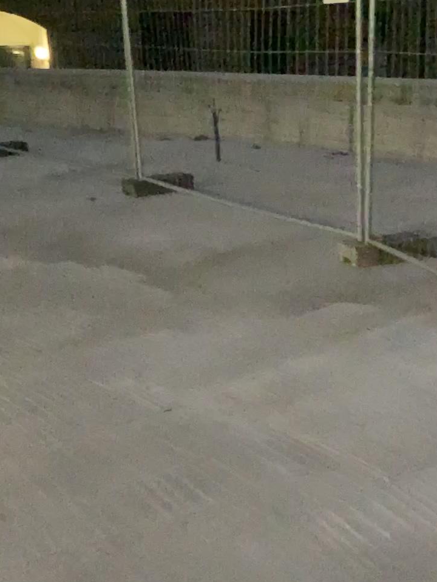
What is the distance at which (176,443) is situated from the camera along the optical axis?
368 cm

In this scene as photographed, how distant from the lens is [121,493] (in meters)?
3.29

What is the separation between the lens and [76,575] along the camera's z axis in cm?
278

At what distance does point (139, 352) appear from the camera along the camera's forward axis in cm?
474

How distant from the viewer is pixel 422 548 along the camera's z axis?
2.86 meters

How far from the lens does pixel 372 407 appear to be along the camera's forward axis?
13.0 feet

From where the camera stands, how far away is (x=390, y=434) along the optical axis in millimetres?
3690
